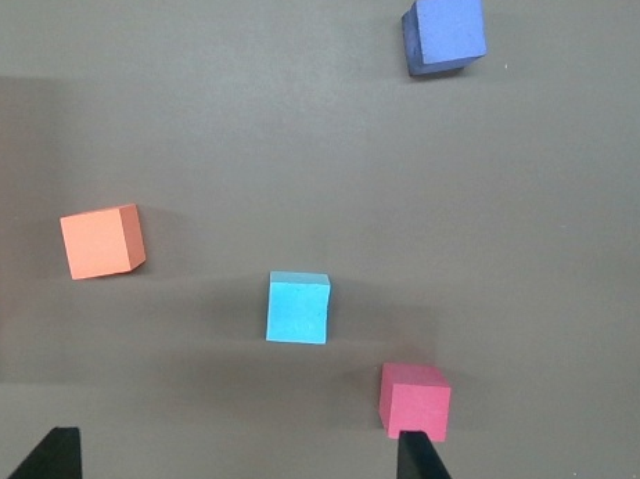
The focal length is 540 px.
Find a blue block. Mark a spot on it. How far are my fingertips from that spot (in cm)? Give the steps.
Where the fingertips would meet: pixel (242, 442), depth ≈ 16.4 cm
Blue block: pixel (442, 25), depth ≈ 49.1 cm
Forward = object depth - fingertip depth = 49.1 - 16.4 = 32.7 cm
Right of the fingertips ≈ 16.3 cm
Down from the fingertips ≈ -25.9 cm
Total distance = √(forward² + right² + down²) = √(32.7² + 16.3² + (-25.9)²) = 44.8 cm
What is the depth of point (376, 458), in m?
0.610
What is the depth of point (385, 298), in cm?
58.4
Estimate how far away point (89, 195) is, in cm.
57.6
